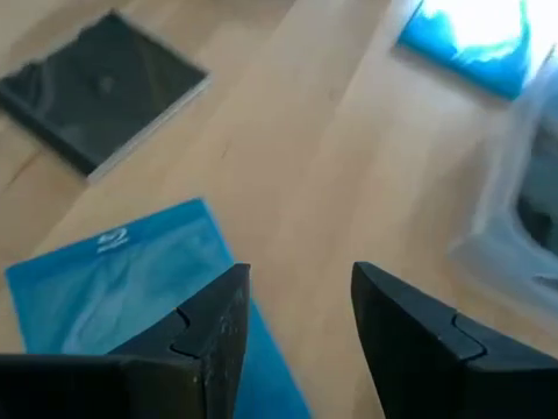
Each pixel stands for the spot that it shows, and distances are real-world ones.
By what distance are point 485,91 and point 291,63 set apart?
0.692ft

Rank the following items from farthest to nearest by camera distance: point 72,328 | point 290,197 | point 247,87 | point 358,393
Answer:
point 247,87
point 290,197
point 358,393
point 72,328

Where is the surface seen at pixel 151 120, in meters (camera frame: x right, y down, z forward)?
(-0.105, -0.073, 0.303)

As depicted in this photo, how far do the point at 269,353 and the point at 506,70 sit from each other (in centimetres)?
38.4

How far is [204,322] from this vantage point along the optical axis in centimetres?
6.7

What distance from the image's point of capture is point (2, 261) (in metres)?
0.234

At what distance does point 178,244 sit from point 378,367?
19.1cm

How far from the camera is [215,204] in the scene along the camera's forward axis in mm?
286

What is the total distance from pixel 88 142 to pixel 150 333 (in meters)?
0.262

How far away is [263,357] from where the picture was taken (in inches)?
9.34

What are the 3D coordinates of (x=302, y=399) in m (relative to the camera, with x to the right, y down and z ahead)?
(0.014, 0.117, 0.230)

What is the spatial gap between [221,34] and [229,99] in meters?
0.083

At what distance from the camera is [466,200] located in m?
0.339

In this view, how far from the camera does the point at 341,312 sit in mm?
270

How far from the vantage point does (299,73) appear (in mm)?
367

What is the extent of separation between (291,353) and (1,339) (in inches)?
7.08

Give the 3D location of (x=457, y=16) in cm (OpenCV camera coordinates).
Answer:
(20.5, -22.2, 44.7)

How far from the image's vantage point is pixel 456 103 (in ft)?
1.293

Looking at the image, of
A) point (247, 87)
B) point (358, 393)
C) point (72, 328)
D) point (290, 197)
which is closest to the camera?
point (72, 328)

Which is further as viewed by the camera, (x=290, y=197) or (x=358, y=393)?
(x=290, y=197)

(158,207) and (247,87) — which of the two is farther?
(247,87)

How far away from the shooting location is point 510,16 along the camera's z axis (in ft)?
1.541

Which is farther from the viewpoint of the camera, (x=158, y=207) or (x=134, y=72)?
(x=134, y=72)
